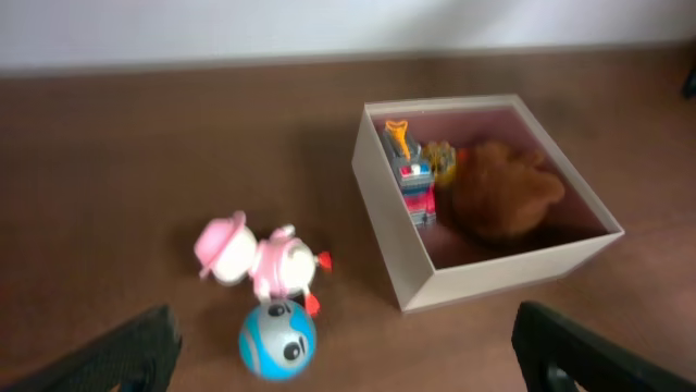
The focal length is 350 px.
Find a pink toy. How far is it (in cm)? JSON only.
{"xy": [276, 260], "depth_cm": 30.0}
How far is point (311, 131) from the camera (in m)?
0.470
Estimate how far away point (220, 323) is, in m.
0.306
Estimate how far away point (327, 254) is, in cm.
35.1
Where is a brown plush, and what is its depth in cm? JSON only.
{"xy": [506, 192], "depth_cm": 34.9}
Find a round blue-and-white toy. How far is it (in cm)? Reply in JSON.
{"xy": [278, 332], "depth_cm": 25.1}
